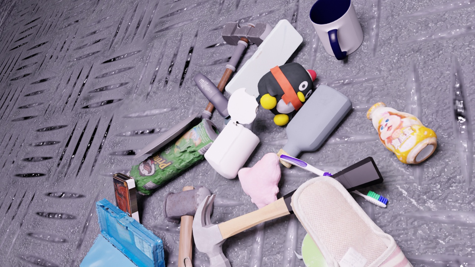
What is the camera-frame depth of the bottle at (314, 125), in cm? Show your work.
Opposite edges: (333, 88), (278, 155)
Actual span across the line of sight ≈ 15.8 cm
Span in the image = √((333 − 278)² + (155 − 88)²) = 87 px
Focal length ≈ 340 px
Depth = focal length × actual span / span in the image = 340 × 15.8 / 87 = 61.7 cm
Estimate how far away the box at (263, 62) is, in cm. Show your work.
Opposite edges: (289, 22), (230, 95)
Actual span across the line of sight ≈ 20.7 cm
Span in the image = √((289 − 230)² + (95 − 22)²) = 94 px
Depth = focal length × actual span / span in the image = 340 × 20.7 / 94 = 74.9 cm
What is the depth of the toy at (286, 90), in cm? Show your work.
Opposite edges: (314, 71), (273, 120)
Actual span across the line of sight ≈ 12.5 cm
Span in the image = √((314 − 273)² + (120 − 71)²) = 64 px
Depth = focal length × actual span / span in the image = 340 × 12.5 / 64 = 66.4 cm
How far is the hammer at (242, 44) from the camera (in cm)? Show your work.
Opposite edges: (268, 24), (202, 118)
Actual span across the line of sight ≈ 27.5 cm
Span in the image = √((268 − 202)² + (118 − 24)²) = 115 px
Depth = focal length × actual span / span in the image = 340 × 27.5 / 115 = 81.3 cm
